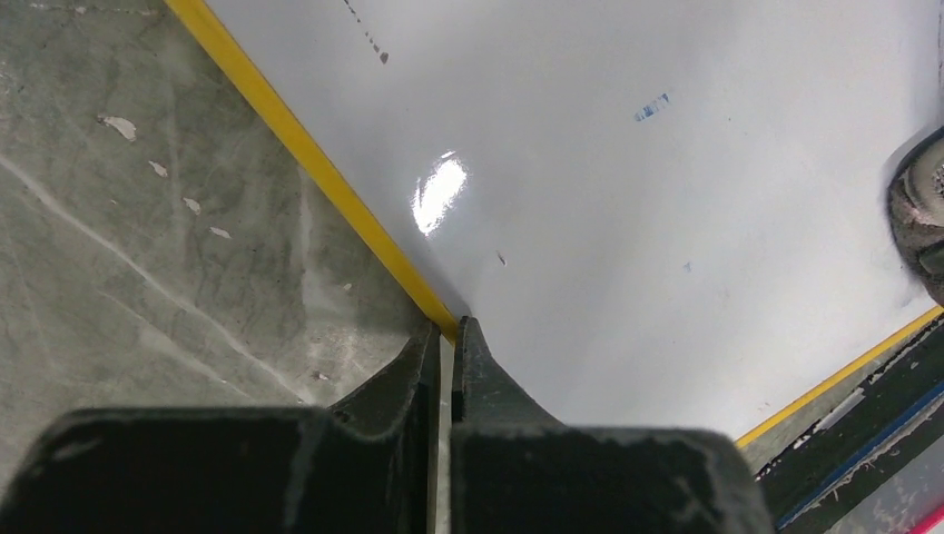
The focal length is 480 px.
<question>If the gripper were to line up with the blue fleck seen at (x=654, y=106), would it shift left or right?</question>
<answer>right</answer>
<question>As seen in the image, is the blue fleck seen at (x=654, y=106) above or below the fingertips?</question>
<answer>above</answer>
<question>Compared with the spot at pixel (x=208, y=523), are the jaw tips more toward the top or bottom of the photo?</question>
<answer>top</answer>
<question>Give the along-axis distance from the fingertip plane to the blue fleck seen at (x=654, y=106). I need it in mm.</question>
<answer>43 millimetres</answer>
